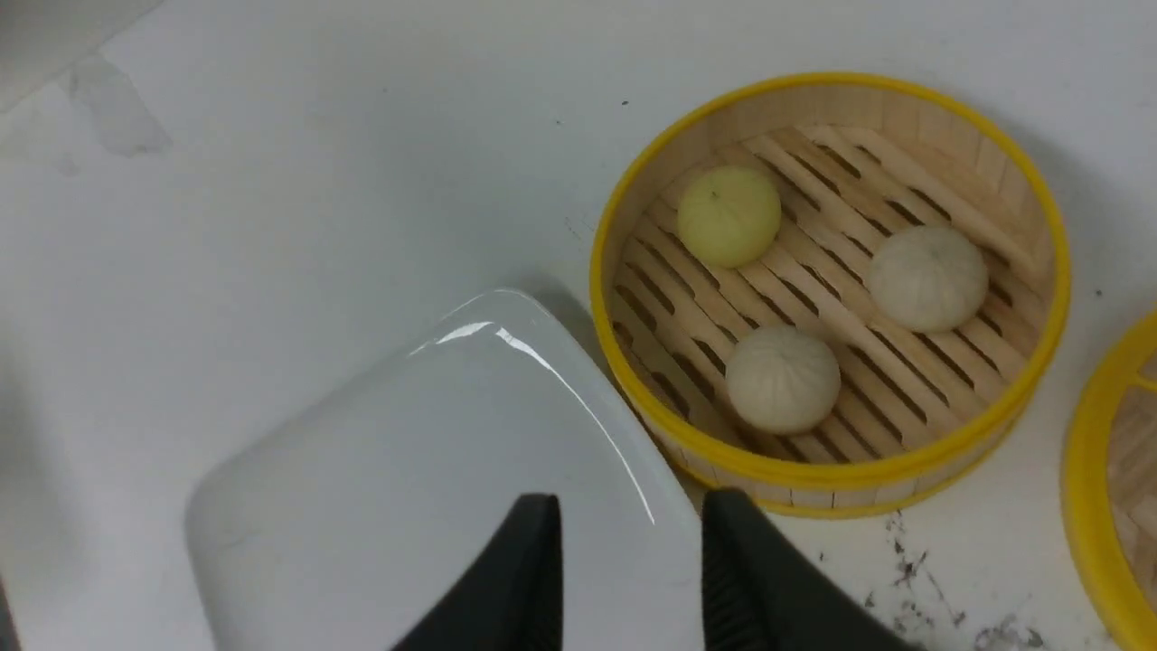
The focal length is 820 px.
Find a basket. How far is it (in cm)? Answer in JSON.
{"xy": [881, 156], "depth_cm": 45.7}
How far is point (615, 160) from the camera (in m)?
0.563
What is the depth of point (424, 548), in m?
0.452
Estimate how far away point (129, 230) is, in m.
0.650
